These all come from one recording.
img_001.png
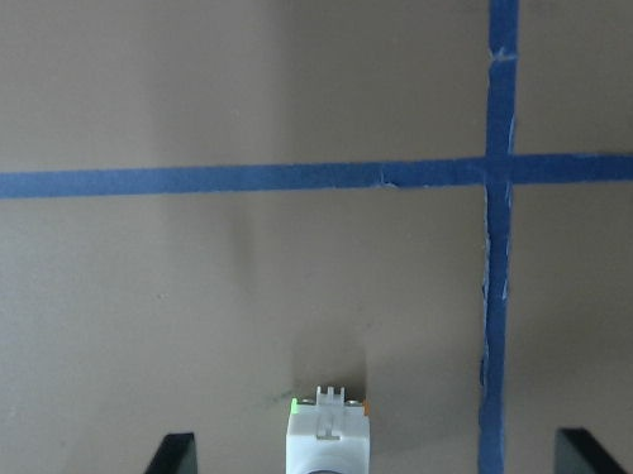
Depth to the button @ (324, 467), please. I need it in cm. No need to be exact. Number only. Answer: 20
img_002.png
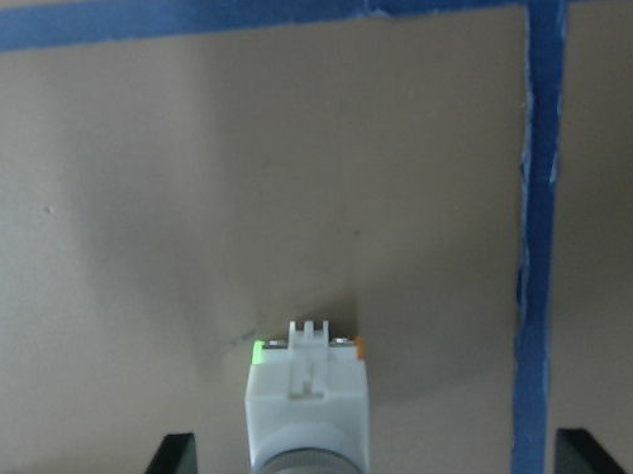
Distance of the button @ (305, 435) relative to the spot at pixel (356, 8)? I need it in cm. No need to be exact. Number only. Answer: 10
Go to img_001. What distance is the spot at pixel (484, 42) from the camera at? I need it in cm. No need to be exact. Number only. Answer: 20
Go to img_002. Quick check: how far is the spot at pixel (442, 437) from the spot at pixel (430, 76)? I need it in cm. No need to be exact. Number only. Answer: 11
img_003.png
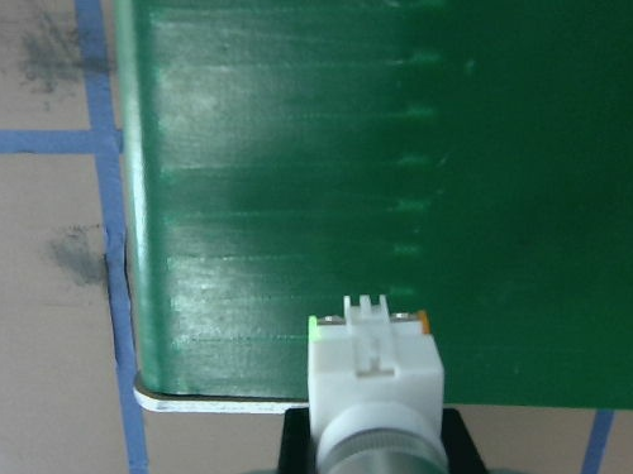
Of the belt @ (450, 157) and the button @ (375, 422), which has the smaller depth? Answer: button
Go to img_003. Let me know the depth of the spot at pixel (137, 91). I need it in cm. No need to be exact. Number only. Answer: 17
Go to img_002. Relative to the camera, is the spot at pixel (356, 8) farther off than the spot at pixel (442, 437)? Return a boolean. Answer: false
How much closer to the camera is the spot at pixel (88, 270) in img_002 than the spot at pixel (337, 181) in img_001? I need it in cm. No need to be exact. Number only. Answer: 5
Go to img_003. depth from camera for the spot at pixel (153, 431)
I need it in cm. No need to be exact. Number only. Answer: 30
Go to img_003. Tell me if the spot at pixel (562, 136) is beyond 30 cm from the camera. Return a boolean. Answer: false
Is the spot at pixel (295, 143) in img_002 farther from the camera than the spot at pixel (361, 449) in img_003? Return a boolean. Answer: true
